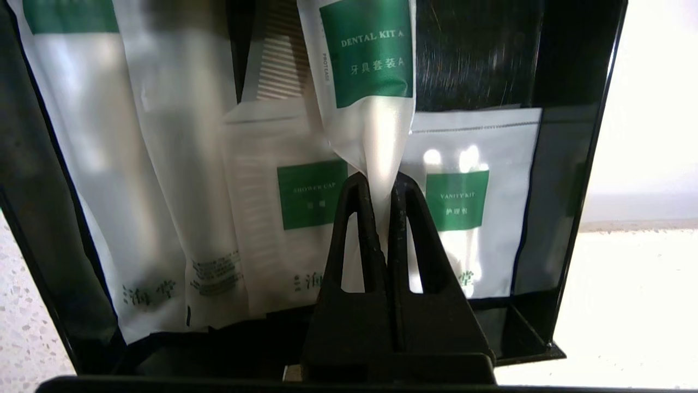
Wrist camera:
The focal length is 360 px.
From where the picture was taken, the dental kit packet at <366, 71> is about 10 cm away.
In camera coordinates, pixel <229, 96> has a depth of 13 cm.
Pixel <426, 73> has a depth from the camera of 14 cm.
